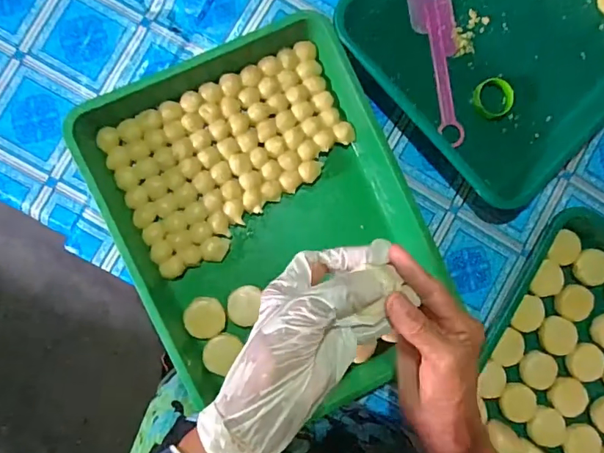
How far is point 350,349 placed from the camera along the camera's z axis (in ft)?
1.226

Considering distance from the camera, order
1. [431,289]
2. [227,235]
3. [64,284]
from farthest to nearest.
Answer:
1. [64,284]
2. [227,235]
3. [431,289]

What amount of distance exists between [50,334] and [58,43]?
3.036 feet

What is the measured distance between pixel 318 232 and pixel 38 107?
0.328 m

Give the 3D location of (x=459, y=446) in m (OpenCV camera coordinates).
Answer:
(0.116, 0.161, 0.353)

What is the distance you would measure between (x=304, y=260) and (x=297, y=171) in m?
0.138

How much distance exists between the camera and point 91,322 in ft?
4.172

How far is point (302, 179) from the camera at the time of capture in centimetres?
49.9

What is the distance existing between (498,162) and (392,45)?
170 millimetres

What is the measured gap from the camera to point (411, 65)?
51.3 centimetres

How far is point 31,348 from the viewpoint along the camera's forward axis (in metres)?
1.201

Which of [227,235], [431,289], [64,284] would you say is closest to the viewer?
[431,289]

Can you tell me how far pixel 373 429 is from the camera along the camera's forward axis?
0.553 metres

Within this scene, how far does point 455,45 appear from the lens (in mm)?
520

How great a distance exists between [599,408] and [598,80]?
0.364 metres

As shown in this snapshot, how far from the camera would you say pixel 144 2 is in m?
0.533

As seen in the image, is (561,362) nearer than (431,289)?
No

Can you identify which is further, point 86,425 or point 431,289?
point 86,425

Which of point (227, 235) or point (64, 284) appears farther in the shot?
point (64, 284)

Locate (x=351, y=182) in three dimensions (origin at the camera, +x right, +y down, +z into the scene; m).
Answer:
(0.053, -0.046, 0.509)

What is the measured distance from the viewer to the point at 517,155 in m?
0.523

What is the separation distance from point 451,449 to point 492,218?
26.2cm

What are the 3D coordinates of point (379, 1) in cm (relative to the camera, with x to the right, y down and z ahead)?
(8.2, -23.8, 50.9)
